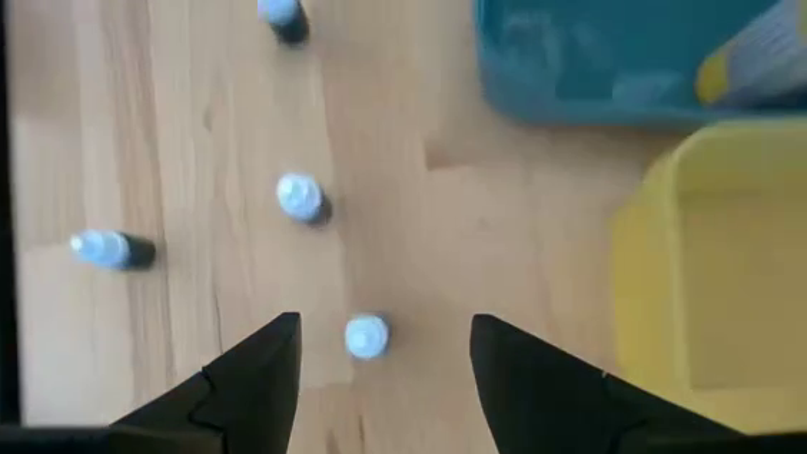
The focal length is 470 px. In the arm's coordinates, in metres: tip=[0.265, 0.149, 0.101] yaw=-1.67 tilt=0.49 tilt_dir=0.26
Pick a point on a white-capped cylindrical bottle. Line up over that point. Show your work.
White-capped cylindrical bottle: pixel (367, 340)
Going straight down, the gripper lands at: (415, 318)
Error right in the picture ≈ -0.017 m
Error up in the picture ≈ -0.008 m
Picture right, in the arm's axes = (cos(yaw), sin(yaw)) = (cos(-1.67), sin(-1.67)) = (-0.099, -0.995)
Picture up, in the arm's axes = (-sin(yaw), cos(yaw)) = (0.995, -0.099)
Move = error right · picture right + error up · picture up = -0.017 · (-0.099, -0.995) + (-0.008) · (0.995, -0.099) = (-0.006, 0.018) m
Goal = tip + move = (0.265, 0.149) + (-0.006, 0.018) = (0.259, 0.167) m
Distance to move = √((-0.006)² + 0.018²) = 0.019 m
Lined up already (within 0.02 m)? 0.019 < 0.02, so yes
